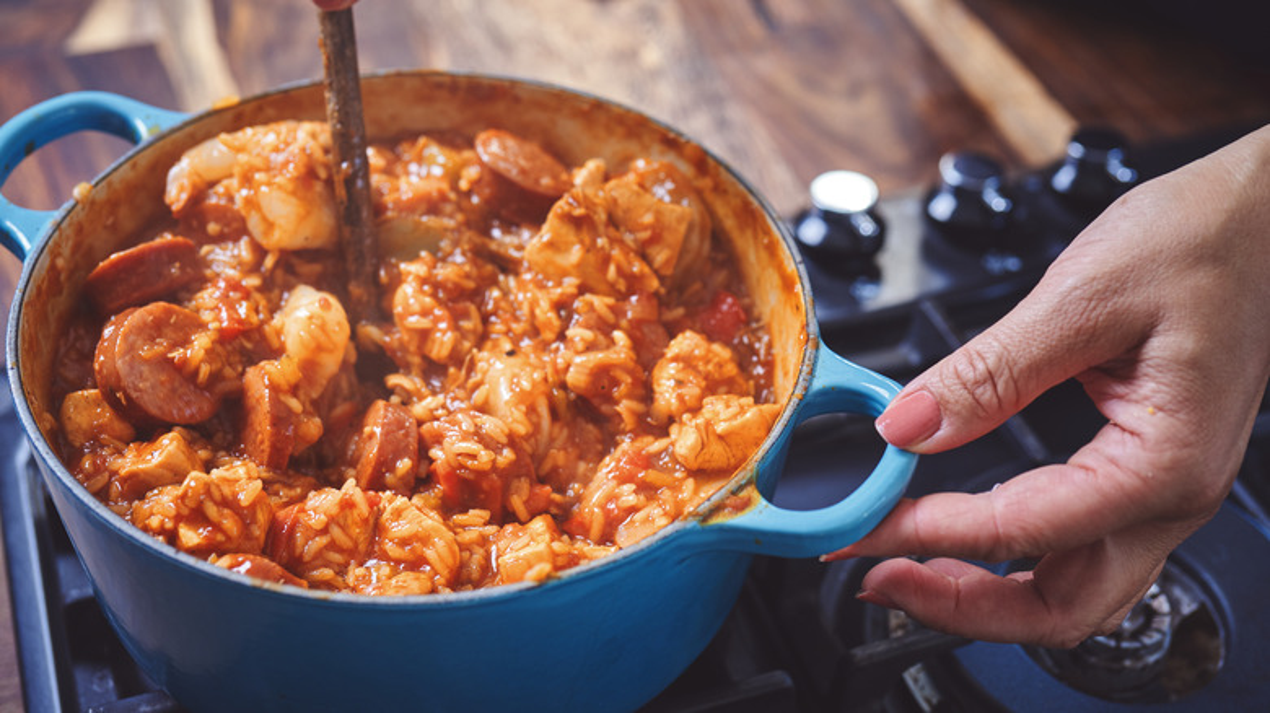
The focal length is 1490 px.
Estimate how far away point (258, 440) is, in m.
0.438
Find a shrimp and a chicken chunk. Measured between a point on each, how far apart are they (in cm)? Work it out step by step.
Shrimp: at (266, 183), depth ≈ 47.2 cm
Chicken chunk: at (209, 511), depth ≈ 40.5 cm
Difference in the image plane ≈ 9.7 cm
Depth difference = 47.2 - 40.5 = 6.7 cm
Distance = √(difference in the image plane² + depth difference²) = √(9.7² + 6.7²) = 11.8 cm
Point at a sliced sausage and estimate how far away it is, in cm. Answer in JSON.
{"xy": [160, 365], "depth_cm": 43.6}
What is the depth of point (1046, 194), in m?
0.654
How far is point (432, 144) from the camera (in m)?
0.531
